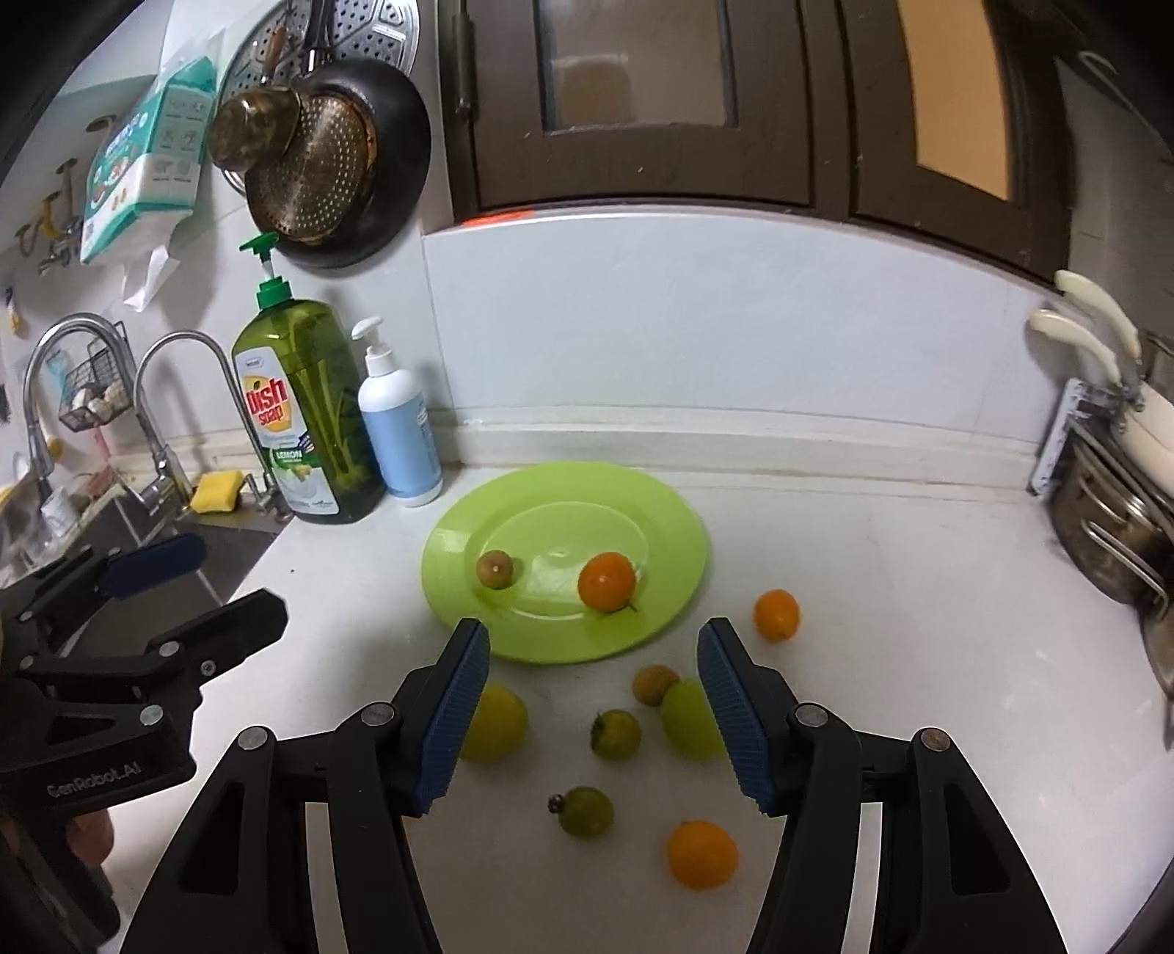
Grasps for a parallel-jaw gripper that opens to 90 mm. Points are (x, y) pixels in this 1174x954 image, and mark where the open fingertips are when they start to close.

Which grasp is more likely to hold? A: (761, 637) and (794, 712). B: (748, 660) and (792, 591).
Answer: B

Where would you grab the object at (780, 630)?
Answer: [[737, 613], [809, 638]]

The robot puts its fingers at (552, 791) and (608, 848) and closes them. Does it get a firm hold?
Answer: Yes

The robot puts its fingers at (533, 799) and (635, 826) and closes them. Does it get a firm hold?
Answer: Yes

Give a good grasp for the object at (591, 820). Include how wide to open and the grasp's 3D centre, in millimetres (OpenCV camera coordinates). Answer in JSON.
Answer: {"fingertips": [[535, 829], [631, 801]], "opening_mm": 52, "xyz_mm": [-5, 160, 193]}

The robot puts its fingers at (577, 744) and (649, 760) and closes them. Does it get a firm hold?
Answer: Yes

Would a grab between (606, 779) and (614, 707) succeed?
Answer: Yes

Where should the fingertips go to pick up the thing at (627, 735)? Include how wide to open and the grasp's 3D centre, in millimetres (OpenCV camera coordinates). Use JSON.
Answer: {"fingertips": [[573, 743], [658, 739]], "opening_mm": 47, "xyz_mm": [13, 132, 228]}

